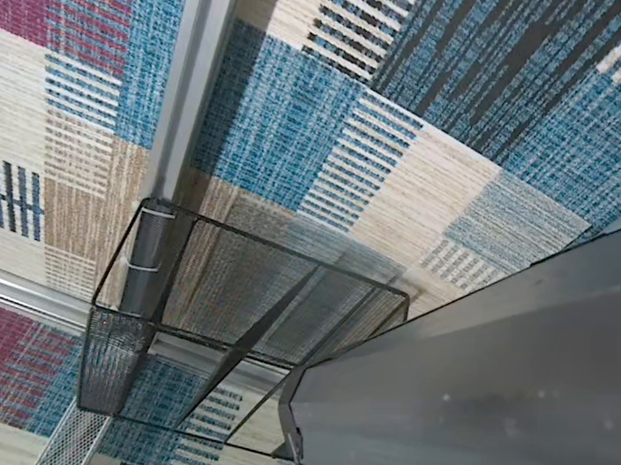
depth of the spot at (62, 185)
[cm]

79.6 cm

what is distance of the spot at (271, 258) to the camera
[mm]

734 mm

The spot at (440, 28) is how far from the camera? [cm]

45.9 cm

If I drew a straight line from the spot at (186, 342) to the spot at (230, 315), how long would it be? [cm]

14.6 cm

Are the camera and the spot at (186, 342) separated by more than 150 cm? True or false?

false

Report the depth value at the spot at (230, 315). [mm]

901 mm

